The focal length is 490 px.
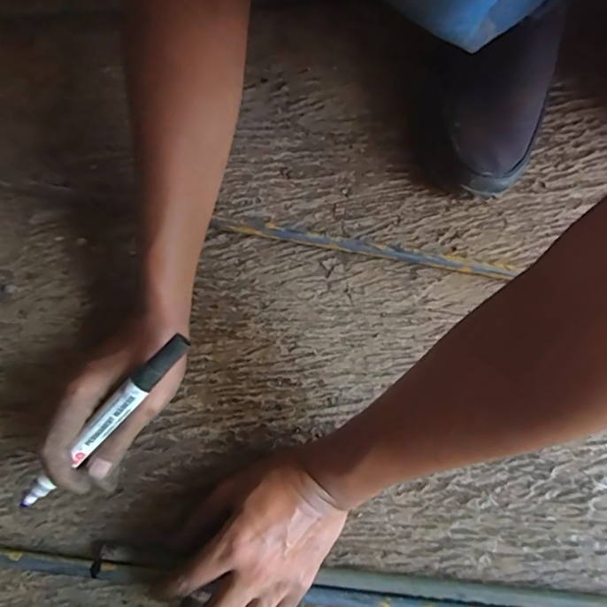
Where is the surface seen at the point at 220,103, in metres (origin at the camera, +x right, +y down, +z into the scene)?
(-0.060, -0.145, 0.358)

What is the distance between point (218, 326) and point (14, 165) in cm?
25.5

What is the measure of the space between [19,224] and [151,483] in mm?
262

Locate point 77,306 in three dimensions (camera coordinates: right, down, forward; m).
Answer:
(-0.196, 0.003, 0.428)

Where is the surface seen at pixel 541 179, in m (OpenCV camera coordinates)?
(0.217, -0.113, 0.450)

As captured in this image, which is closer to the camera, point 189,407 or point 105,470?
point 105,470

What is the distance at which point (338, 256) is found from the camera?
43.4 cm

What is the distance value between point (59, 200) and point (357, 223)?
27.6cm

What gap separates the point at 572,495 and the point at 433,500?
0.11 metres

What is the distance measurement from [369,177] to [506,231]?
0.430 feet

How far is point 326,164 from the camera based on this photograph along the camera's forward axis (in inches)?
18.11

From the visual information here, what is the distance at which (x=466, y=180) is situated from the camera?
413mm

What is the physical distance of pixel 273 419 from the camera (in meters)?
0.40

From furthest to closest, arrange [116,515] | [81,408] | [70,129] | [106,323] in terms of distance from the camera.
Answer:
[70,129] → [106,323] → [116,515] → [81,408]

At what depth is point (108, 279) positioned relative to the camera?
435 mm

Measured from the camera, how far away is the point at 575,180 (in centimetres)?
44.8

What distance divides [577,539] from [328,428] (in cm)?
20.1

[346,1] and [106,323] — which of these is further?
[346,1]

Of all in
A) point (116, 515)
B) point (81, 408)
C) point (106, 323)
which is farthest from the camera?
point (106, 323)

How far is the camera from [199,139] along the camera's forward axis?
35.5cm

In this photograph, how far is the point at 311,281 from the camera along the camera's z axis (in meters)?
0.43

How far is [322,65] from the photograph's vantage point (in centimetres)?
48.8

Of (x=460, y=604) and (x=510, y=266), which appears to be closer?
(x=460, y=604)
